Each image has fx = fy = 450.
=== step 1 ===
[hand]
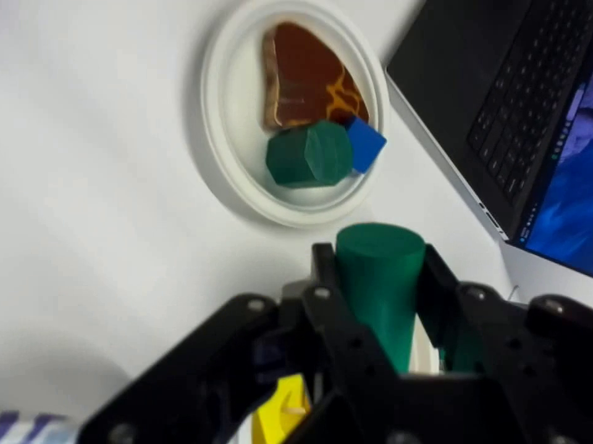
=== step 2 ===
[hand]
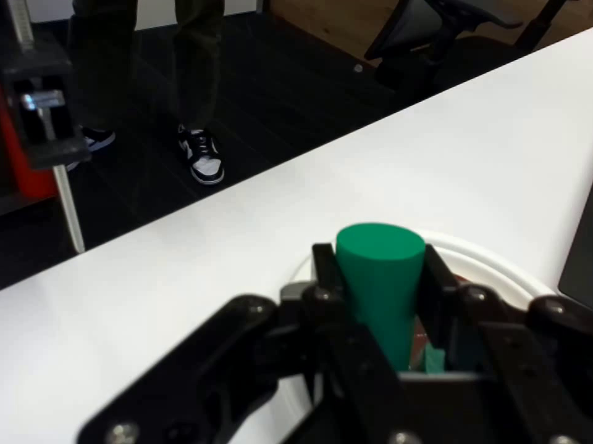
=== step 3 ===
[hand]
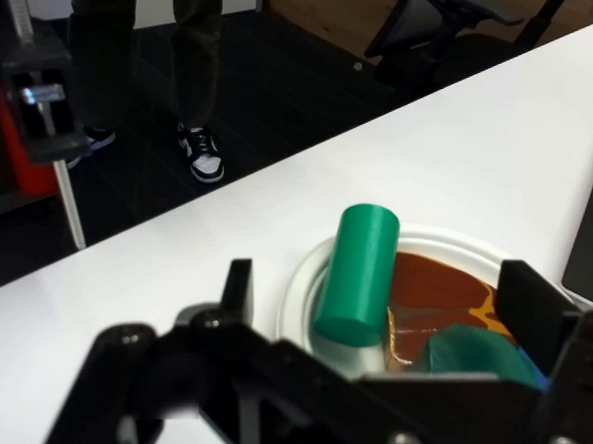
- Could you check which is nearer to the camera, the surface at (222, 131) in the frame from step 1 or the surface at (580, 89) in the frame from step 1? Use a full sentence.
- Between the surface at (580, 89) in the frame from step 1 and the surface at (222, 131) in the frame from step 1, the nearer to the camera turns out to be the surface at (222, 131) in the frame from step 1.
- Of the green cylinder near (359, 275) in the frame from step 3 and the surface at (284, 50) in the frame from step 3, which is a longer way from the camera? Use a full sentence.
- Comparing the surface at (284, 50) in the frame from step 3 and the green cylinder near (359, 275) in the frame from step 3, the more distant object is the surface at (284, 50) in the frame from step 3.
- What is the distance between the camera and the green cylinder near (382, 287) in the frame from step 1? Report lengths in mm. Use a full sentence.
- From the lens, the green cylinder near (382, 287) in the frame from step 1 is about 146 millimeters away.
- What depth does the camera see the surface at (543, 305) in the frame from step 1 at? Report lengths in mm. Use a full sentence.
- The estimated depth of the surface at (543, 305) in the frame from step 1 from the camera is 120 millimeters.
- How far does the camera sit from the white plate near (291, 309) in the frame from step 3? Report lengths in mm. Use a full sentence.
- By my estimate, the white plate near (291, 309) in the frame from step 3 is 202 millimeters from the camera.
